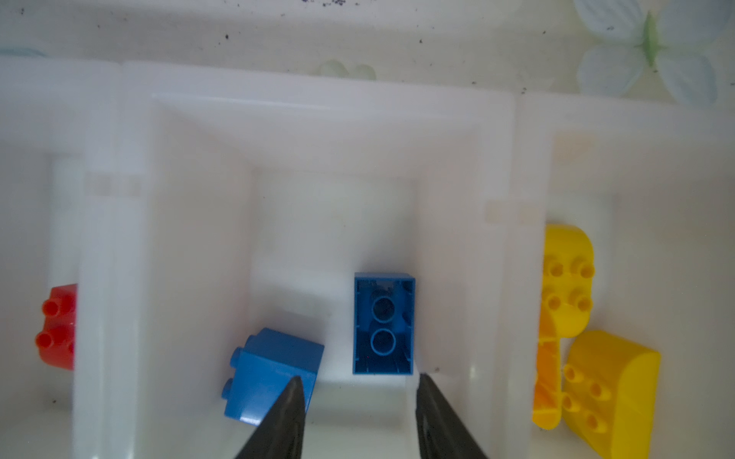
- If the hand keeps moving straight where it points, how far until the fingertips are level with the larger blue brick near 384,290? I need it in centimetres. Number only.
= 4.6
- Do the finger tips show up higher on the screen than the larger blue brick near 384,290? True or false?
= False.
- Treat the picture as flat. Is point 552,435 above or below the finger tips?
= Below.
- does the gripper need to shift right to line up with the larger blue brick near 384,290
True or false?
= True.
